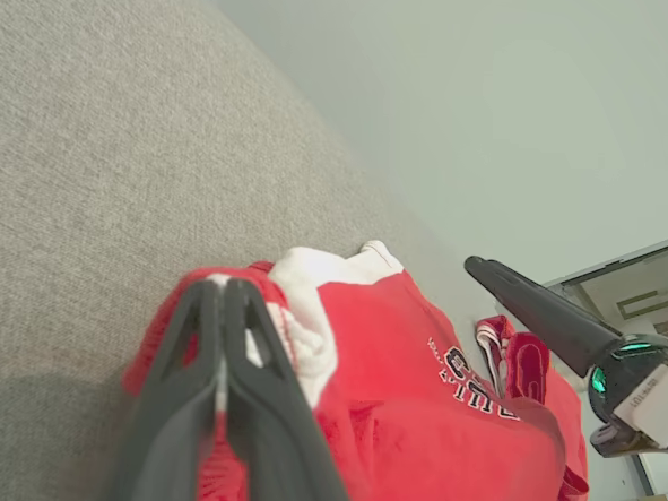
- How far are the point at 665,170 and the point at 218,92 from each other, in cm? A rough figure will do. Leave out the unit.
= 99
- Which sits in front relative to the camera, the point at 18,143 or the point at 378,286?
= point at 18,143
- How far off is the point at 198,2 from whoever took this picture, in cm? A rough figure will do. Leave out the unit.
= 35
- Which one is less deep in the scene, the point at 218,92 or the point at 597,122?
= point at 218,92
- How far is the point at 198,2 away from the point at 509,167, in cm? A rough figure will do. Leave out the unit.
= 77
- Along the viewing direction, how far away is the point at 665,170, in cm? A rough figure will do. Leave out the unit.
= 108
